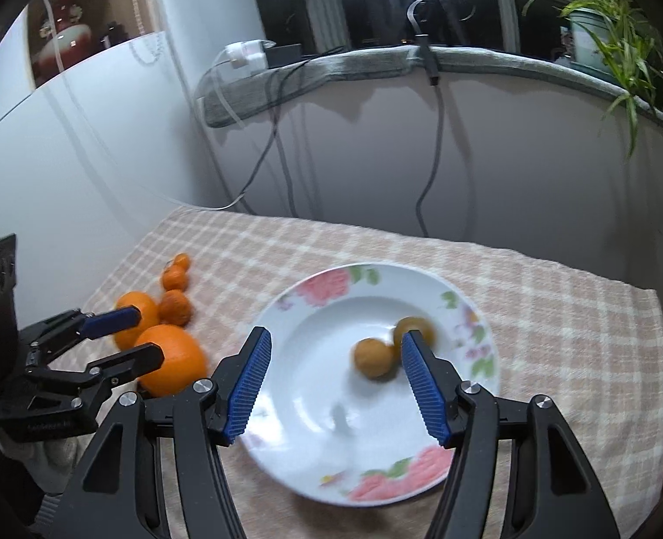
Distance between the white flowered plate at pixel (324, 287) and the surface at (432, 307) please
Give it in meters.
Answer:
~0.088 meters
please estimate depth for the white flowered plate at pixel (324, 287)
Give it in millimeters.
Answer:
~220 millimeters
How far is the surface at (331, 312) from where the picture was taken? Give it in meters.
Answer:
~0.215 meters
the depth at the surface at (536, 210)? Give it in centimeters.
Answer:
~31.1 centimeters
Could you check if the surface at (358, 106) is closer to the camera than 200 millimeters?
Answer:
no
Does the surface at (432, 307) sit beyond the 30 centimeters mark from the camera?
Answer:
no
